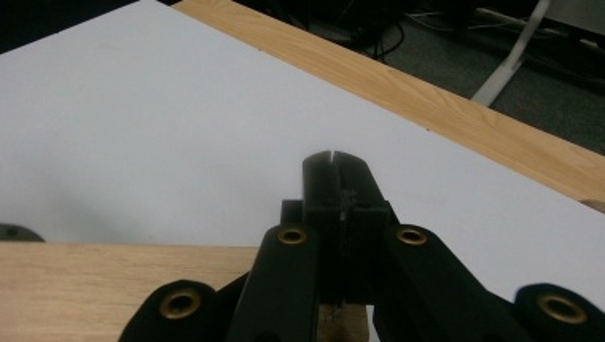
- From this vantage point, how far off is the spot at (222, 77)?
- ~345 mm
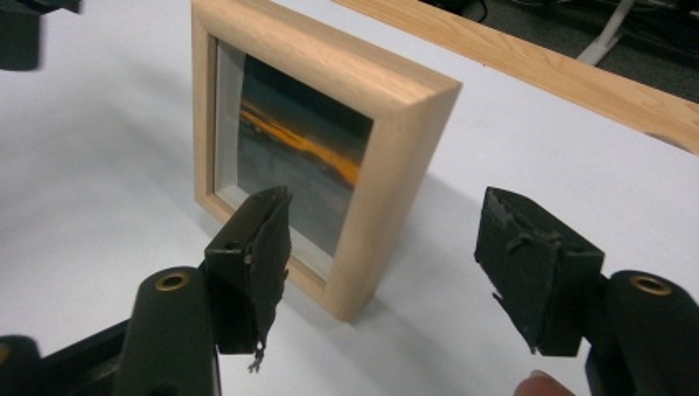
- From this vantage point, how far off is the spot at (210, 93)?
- ~171 mm
